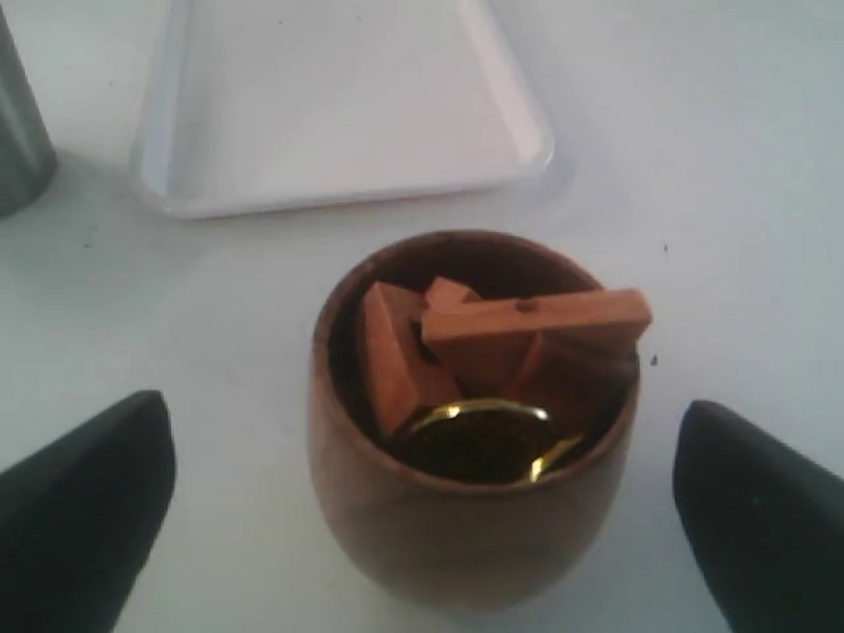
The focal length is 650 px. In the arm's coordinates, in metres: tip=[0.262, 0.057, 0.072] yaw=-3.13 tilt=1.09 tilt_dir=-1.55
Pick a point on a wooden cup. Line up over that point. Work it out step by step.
Wooden cup: at (462, 541)
Going straight down, the gripper lands at: (428, 485)
Gap right in the picture ≈ 0.007 m
Gap up in the picture ≈ -0.010 m
Picture right, in the arm's axes = (cos(yaw), sin(yaw)) = (cos(-3.13), sin(-3.13)) = (-1.000, -0.012)
Picture up, in the arm's axes = (-sin(yaw), cos(yaw)) = (0.012, -1.000)
Move = gap right · picture right + gap up · picture up = 0.007 · (-1.000, -0.012) + (-0.010) · (0.012, -1.000) = (-0.007, 0.010) m
New position = tip + move = (0.262, 0.057) + (-0.007, 0.010) = (0.255, 0.067) m
Length of the move = √((-0.007)² + 0.010²) = 0.012 m
Lined up before the move (within 0.02 m)? 0.012 < 0.02, so yes
